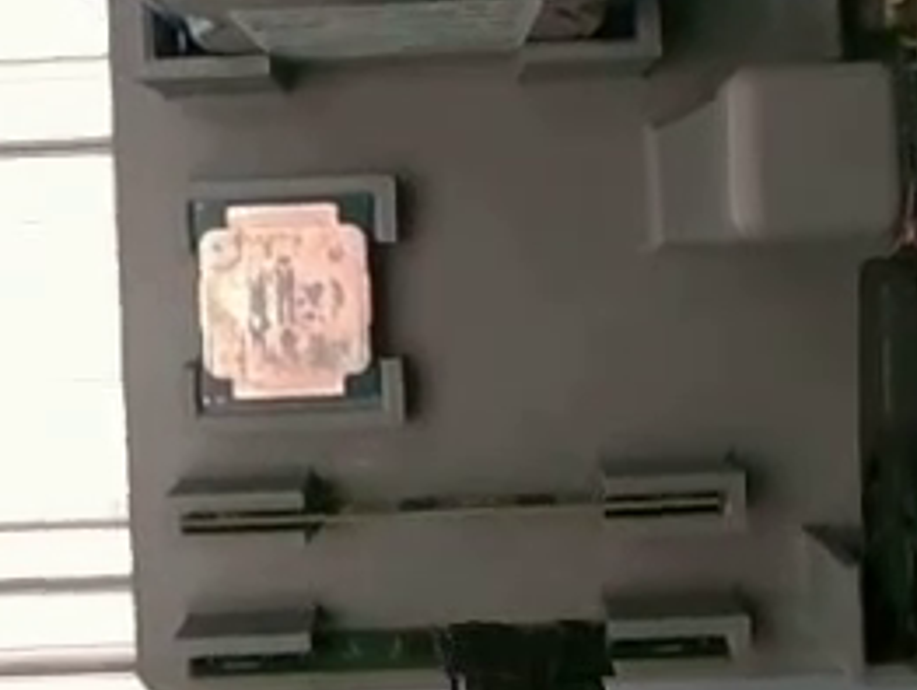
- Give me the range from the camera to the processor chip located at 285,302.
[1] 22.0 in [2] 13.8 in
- [2] 13.8 in
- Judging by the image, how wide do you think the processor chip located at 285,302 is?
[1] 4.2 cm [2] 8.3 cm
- [1] 4.2 cm
